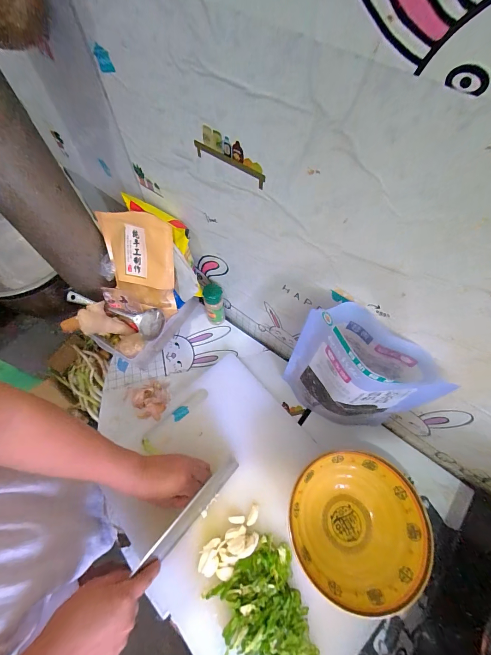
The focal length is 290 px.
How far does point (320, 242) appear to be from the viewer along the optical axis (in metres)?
0.32

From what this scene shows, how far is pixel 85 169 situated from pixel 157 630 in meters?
1.55

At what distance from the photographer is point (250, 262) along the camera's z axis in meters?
0.44

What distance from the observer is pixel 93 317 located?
0.54 m

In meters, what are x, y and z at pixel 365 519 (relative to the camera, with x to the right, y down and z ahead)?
(0.186, 0.298, 0.450)

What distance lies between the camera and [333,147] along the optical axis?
23.1cm

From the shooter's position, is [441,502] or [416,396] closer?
[416,396]

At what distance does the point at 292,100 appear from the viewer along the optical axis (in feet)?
0.74

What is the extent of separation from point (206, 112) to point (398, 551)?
0.60m

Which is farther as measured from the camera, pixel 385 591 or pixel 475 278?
pixel 385 591

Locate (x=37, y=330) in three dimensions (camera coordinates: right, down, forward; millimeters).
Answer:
(-789, 11, 1100)

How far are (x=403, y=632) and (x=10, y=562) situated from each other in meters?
0.52

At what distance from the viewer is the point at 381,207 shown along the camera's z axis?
24.2 centimetres

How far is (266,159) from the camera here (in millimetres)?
290

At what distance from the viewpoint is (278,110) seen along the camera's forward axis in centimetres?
24.4

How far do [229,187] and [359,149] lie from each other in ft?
0.56

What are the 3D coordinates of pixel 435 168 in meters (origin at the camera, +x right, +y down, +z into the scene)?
(0.130, -0.109, 0.199)

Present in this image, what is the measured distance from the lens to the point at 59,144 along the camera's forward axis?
1.954ft

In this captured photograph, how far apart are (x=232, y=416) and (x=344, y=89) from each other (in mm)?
486

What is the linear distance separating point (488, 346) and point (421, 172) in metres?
0.17

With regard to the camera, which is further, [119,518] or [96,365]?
[96,365]

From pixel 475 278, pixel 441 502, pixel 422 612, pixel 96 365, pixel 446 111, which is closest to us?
pixel 446 111

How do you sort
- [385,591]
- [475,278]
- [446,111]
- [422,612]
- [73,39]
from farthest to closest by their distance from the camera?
1. [422,612]
2. [385,591]
3. [73,39]
4. [475,278]
5. [446,111]
